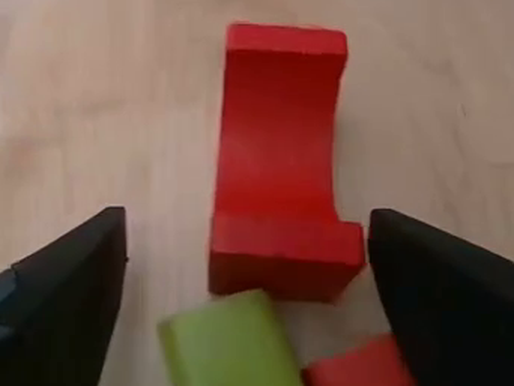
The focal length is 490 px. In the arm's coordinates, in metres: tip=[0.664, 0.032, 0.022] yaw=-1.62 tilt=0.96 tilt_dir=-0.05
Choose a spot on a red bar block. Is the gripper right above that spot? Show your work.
Red bar block: pixel (286, 251)
Where the gripper would land: (250, 238)
Gap right in the image ≈ 0.006 m
Gap up in the image ≈ -0.008 m
Image right, in the arm's axes = (cos(yaw), sin(yaw)) = (cos(-1.62), sin(-1.62)) = (-0.049, -0.999)
Image up, in the arm's axes = (-sin(yaw), cos(yaw)) = (0.999, -0.049)
Move = gap right · image right + gap up · image up = 0.006 · (-0.049, -0.999) + (-0.008) · (0.999, -0.049) = (-0.008, -0.006) m
New position = tip + move = (0.664, 0.032) + (-0.008, -0.006) = (0.656, 0.026) m
Distance to move = √((-0.008)² + (-0.006)²) = 0.010 m
Lined up (within 0.02 m)? 0.010 < 0.02, so yes
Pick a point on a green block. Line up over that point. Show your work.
Green block: pixel (229, 358)
Where the gripper would land: (250, 238)
Gap right in the image ≈ -0.006 m
Gap up in the image ≈ -0.025 m
Image right, in the arm's axes = (cos(yaw), sin(yaw)) = (cos(-1.62), sin(-1.62)) = (-0.049, -0.999)
Image up, in the arm's axes = (-sin(yaw), cos(yaw)) = (0.999, -0.049)
Move = gap right · image right + gap up · image up = -0.006 · (-0.049, -0.999) + (-0.025) · (0.999, -0.049) = (-0.025, 0.007) m
New position = tip + move = (0.664, 0.032) + (-0.025, 0.007) = (0.639, 0.039) m
Distance to move = √((-0.025)² + 0.007²) = 0.026 m
Lined up already (within 0.02 m)? 0.026 ≥ 0.02, so no
